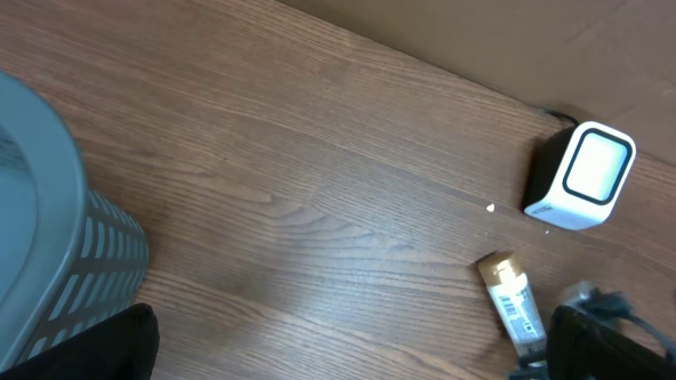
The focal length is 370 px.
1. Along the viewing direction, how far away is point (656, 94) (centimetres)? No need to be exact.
44 cm
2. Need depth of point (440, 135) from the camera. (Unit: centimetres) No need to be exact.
50 cm
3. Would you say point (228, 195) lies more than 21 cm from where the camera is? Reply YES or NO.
YES
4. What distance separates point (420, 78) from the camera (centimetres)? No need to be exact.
52 cm
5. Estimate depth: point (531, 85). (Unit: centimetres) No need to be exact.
50 cm
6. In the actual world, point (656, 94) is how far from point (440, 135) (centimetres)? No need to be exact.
26 cm
